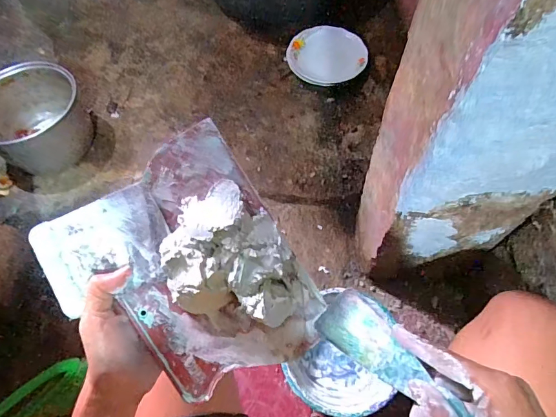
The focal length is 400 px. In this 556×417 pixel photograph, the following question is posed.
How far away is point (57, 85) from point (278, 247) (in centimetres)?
96.3

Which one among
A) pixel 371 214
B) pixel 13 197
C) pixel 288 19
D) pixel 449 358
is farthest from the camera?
pixel 288 19

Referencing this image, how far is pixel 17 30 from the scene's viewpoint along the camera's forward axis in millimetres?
1268

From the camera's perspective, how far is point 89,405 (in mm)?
308

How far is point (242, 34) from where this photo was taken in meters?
1.21

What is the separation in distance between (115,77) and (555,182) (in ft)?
3.50

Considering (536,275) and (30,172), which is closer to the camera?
(536,275)

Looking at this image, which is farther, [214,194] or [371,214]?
[371,214]

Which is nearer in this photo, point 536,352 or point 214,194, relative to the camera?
point 214,194

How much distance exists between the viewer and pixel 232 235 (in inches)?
12.37

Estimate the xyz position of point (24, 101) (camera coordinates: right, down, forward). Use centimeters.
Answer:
(-63.7, -26.8, 100.2)

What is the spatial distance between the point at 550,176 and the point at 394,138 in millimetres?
170

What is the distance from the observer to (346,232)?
85.2 cm

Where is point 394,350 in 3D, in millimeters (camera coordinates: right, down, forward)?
(97, 119, 337)

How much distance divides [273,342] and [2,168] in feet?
3.14

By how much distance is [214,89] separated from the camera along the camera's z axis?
1106mm

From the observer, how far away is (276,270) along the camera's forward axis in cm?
32.4

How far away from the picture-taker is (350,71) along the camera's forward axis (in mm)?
1085

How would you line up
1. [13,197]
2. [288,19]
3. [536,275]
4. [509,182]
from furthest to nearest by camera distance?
[288,19] → [13,197] → [536,275] → [509,182]

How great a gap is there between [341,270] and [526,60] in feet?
1.86

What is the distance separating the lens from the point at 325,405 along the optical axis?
63.8 centimetres

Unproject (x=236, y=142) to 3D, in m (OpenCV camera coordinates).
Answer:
(-0.107, -0.168, 1.018)

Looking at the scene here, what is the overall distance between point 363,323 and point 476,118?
0.655 feet
